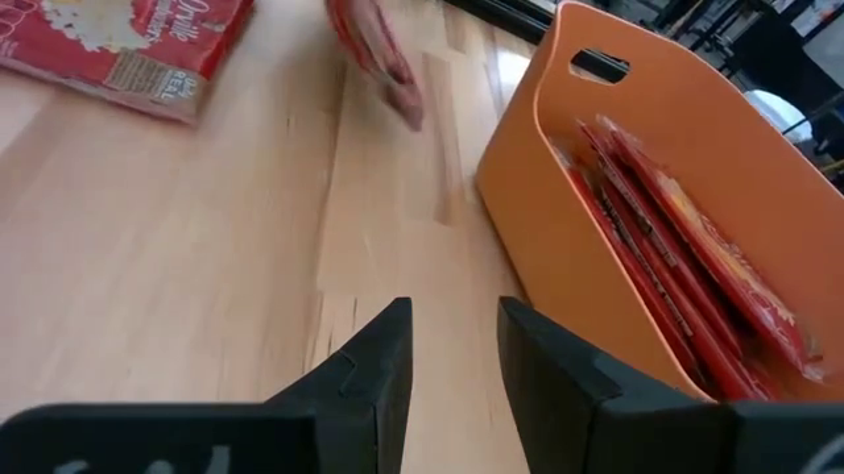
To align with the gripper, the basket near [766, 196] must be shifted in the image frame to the left.
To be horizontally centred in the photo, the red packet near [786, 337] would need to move left.
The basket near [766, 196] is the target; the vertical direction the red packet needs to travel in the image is up.
